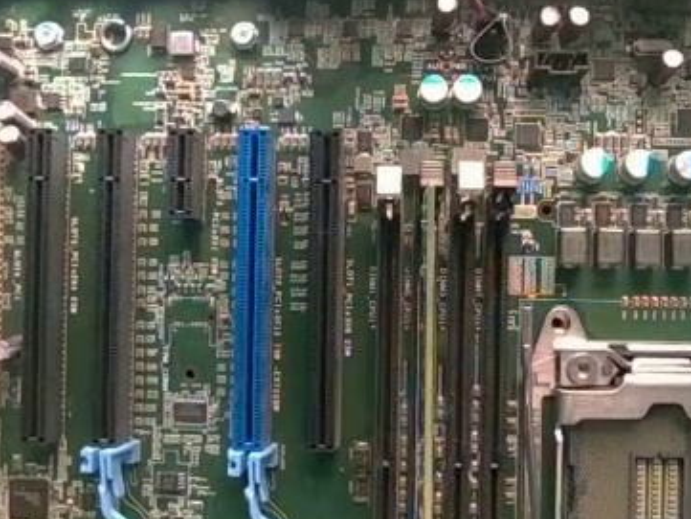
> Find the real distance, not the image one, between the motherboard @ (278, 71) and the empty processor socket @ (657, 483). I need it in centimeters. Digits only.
16.1
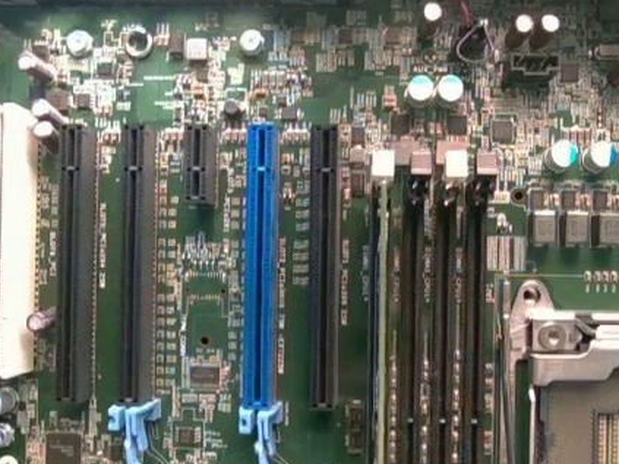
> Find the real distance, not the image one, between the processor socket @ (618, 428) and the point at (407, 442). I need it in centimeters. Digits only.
6.8
